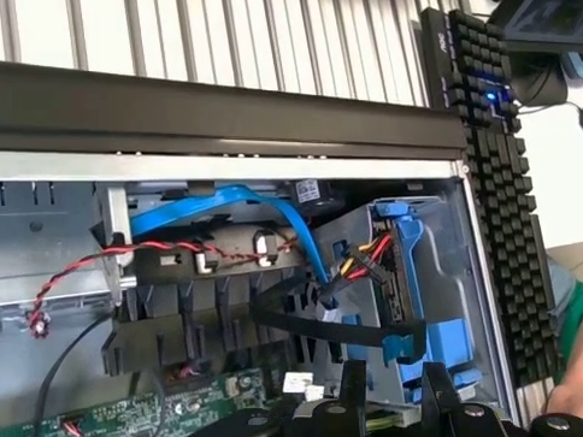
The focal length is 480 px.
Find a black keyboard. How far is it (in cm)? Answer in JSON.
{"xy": [464, 48], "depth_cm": 52.8}
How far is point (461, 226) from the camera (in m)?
0.299
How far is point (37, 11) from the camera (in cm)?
33.1
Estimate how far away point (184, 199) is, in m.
0.205
